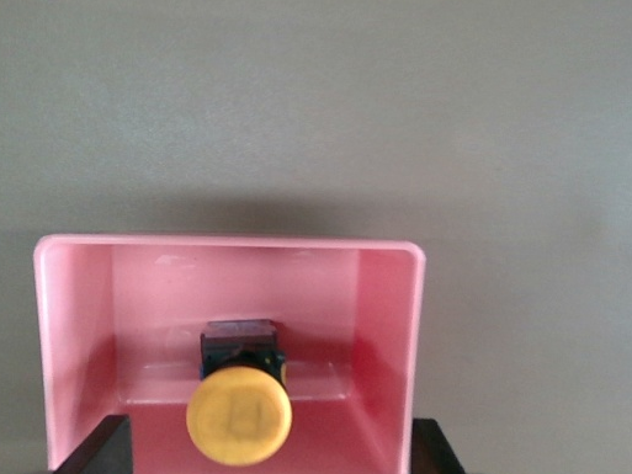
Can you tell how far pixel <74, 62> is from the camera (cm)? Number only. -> 22.7
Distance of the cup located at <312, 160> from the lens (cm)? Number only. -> Cup not visible
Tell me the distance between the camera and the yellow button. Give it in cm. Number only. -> 17.7
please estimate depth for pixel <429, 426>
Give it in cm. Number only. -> 13.6
